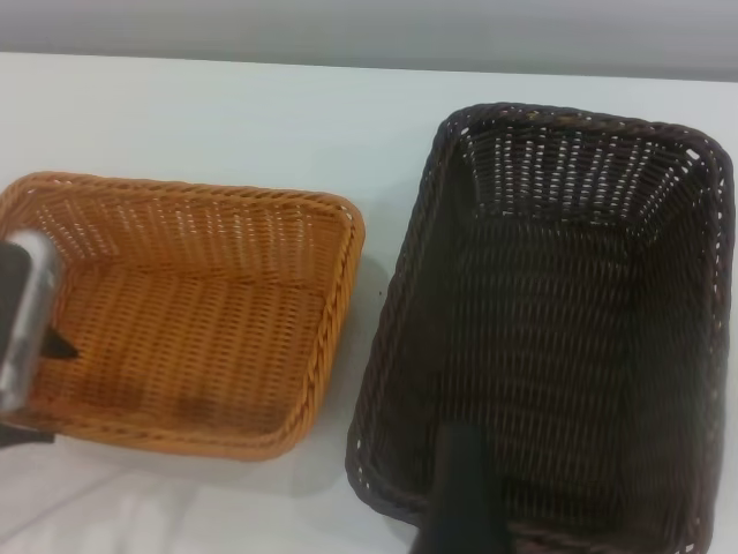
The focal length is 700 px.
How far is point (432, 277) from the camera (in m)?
0.492
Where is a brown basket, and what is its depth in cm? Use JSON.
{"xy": [197, 324], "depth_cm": 57.2}
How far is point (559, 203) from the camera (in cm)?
56.0
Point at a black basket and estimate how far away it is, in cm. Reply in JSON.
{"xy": [554, 324], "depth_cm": 51.8}
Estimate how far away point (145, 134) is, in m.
0.705
